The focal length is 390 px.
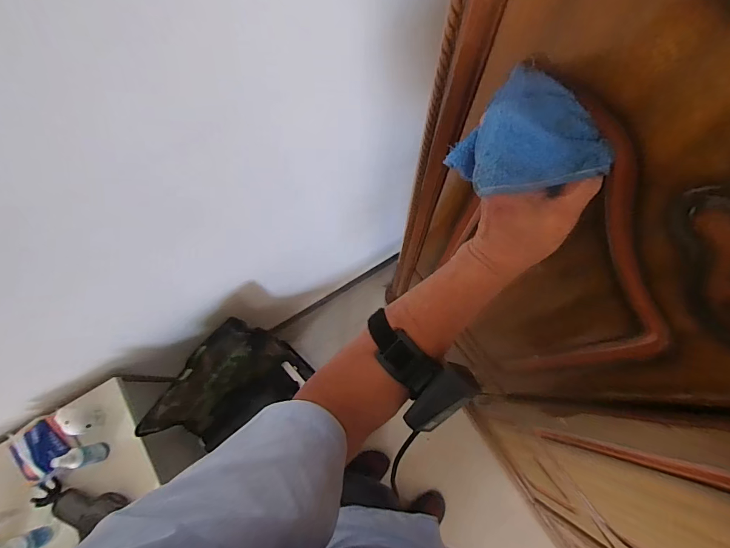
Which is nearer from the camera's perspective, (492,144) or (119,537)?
(119,537)

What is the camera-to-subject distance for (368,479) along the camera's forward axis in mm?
1257

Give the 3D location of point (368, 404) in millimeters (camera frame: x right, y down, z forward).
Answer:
(4, 125, 373)

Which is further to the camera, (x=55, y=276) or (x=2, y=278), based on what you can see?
(x=55, y=276)

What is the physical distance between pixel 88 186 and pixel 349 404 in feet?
2.07

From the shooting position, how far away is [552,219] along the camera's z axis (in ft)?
0.95

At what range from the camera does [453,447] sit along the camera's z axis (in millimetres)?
1711

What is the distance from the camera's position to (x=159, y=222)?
89.9 cm

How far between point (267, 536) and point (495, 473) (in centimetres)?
167.6

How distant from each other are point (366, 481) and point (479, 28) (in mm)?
1281

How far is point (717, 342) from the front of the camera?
29.1 centimetres

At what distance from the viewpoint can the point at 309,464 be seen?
30.0 centimetres

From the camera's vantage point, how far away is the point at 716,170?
228 millimetres

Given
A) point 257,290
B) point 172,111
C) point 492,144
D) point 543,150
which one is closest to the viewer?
point 543,150

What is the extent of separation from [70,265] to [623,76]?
0.84 meters

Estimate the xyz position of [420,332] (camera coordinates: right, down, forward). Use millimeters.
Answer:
(50, 53, 353)

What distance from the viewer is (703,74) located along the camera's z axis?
0.672 feet

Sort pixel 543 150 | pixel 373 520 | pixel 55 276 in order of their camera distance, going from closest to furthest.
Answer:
pixel 543 150, pixel 373 520, pixel 55 276

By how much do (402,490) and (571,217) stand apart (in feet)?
5.70

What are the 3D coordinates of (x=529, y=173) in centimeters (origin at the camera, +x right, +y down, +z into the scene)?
(11.6, -7.1, 27.5)

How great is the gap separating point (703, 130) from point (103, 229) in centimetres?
88.5

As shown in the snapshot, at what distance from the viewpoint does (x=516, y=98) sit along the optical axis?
0.28m

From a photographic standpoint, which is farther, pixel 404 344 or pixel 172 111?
pixel 172 111
